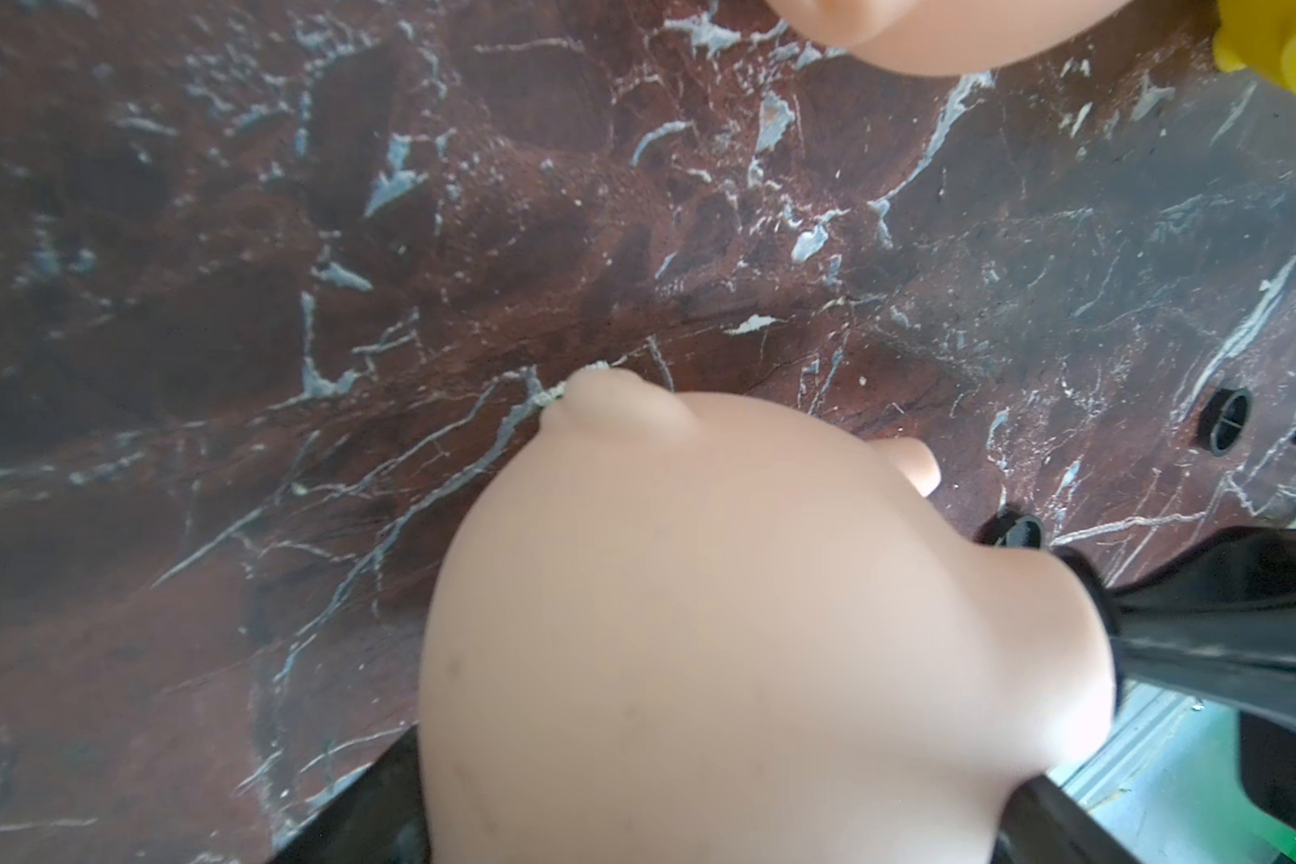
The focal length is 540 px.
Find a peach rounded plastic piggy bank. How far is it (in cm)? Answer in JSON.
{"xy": [900, 657], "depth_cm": 6.9}
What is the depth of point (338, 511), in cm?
12.6
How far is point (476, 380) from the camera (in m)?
0.130
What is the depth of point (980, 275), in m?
0.190
